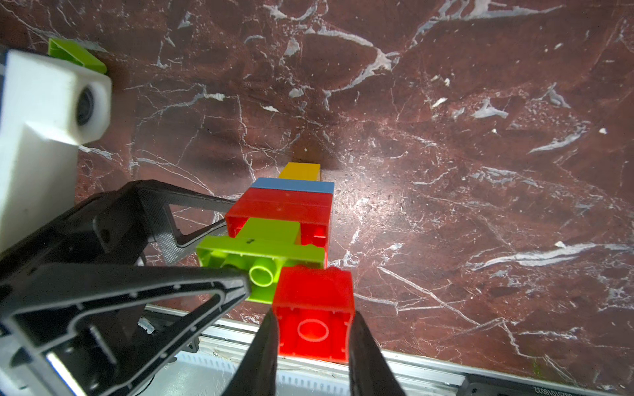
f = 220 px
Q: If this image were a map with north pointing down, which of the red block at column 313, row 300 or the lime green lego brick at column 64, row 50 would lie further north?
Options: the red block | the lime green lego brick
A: the red block
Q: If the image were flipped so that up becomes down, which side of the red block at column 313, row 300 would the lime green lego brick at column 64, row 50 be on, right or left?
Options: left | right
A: left
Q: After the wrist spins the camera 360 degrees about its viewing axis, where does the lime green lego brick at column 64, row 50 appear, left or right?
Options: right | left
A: left
